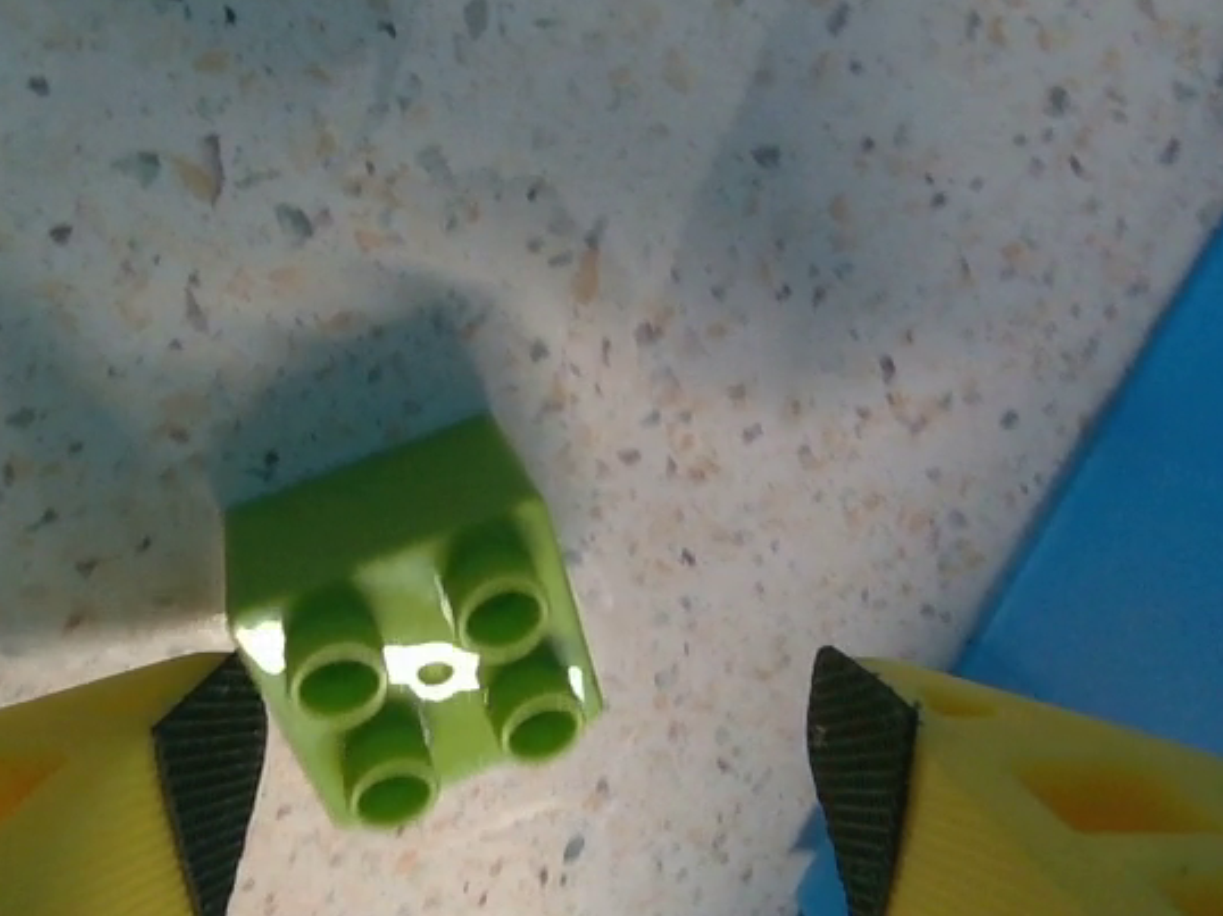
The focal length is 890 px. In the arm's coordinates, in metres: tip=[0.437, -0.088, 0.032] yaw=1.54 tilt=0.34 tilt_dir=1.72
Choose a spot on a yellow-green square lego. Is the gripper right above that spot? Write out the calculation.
Yellow-green square lego: at (412, 626)
Spot straight below the gripper: (537, 698)
Error right in the picture ~ -0.013 m
Error up in the picture ~ 0.013 m
Picture right, in the arm's axes = (cos(yaw), sin(yaw)) = (cos(1.54), sin(1.54)) = (0.031, 1.000)
Picture up, in the arm's axes = (-sin(yaw), cos(yaw)) = (-1.000, 0.031)
Move = error right * picture right + error up * picture up = -0.013 * (0.031, 1.000) + 0.013 * (-1.000, 0.031) = (-0.013, -0.013) m
Target = tip + move = (0.437, -0.088) + (-0.013, -0.013) = (0.424, -0.101) m
Distance to move = sqrt((-0.013)**2 + (-0.013)**2) = 0.018 m
Lined up (within 0.02 m)? 0.018 < 0.02, so yes
